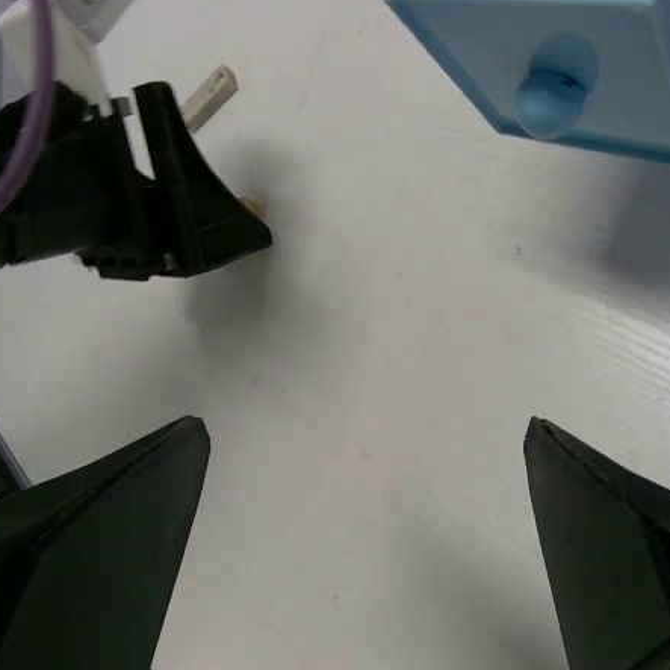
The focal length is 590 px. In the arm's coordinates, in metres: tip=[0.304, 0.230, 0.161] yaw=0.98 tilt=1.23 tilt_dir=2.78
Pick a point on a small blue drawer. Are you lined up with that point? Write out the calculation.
Small blue drawer: pixel (572, 62)
Spot straight below the gripper: (552, 478)
Gap right in the image ≈ 0.057 m
Gap up in the image ≈ 0.093 m
Image right, in the arm's axes = (cos(yaw), sin(yaw)) = (cos(0.98), sin(0.98)) = (0.557, 0.830)
Image up, in the arm's axes = (-sin(yaw), cos(yaw)) = (-0.830, 0.557)
Move = gap right × image right + gap up × image up = 0.057 × (0.557, 0.830) + 0.093 × (-0.830, 0.557) = (-0.045, 0.099) m
Target = tip + move = (0.304, 0.230) + (-0.045, 0.099) = (0.259, 0.329) m
Length of the move = √((-0.045)² + 0.099²) = 0.109 m
Lined up (within 0.02 m)? 0.109 ≥ 0.02, so no
